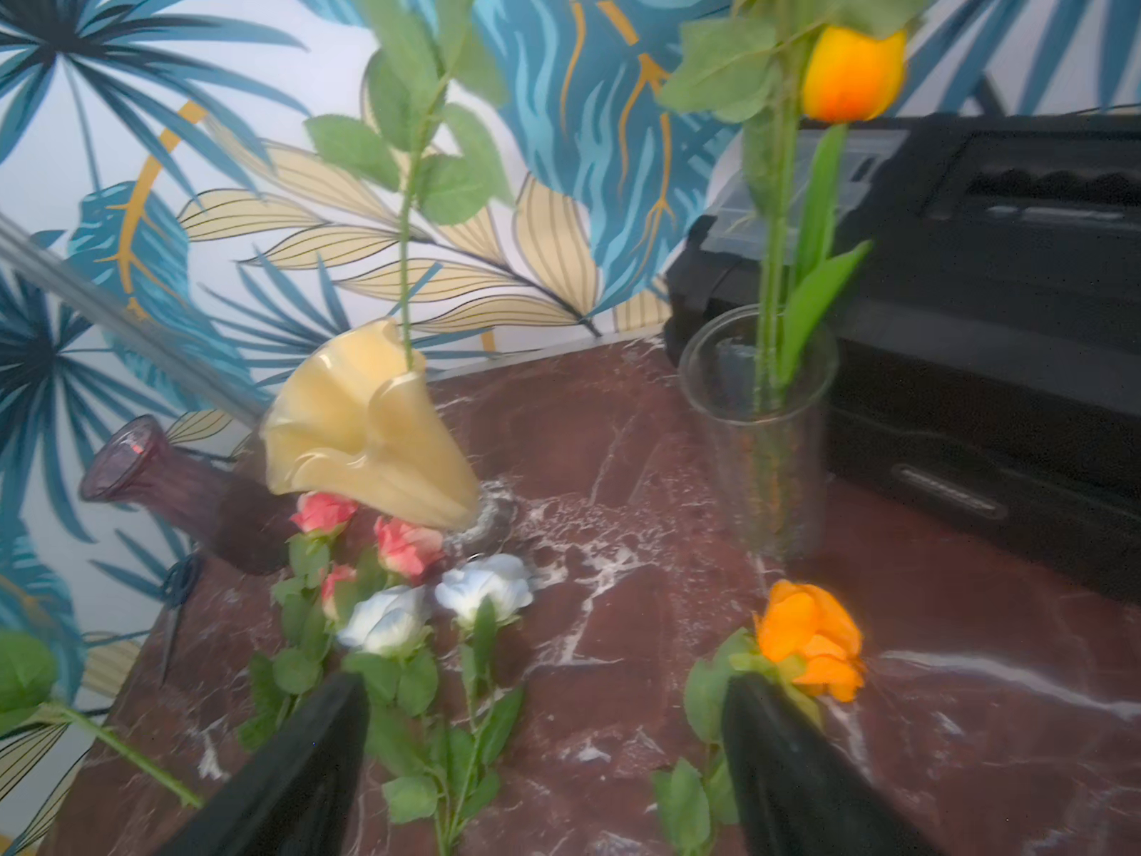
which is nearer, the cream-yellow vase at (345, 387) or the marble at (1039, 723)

The marble.

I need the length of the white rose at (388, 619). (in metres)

Approximately 0.077 m.

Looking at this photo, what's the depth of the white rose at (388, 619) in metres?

Approximately 0.449 m.

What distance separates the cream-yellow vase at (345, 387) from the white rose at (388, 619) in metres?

Approximately 0.204 m.

